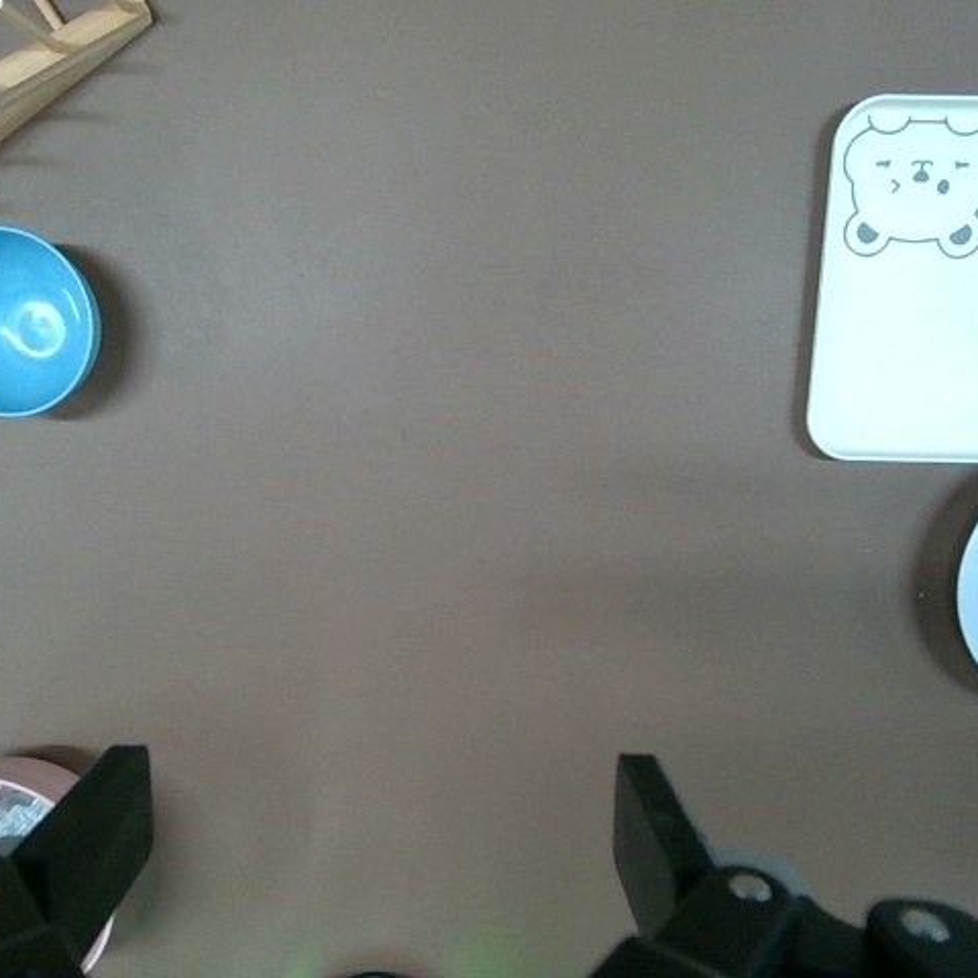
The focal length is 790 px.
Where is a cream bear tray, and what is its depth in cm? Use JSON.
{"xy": [946, 345], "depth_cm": 60.4}
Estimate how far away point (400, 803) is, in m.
0.679
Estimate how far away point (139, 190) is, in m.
0.600
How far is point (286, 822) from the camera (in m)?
0.684
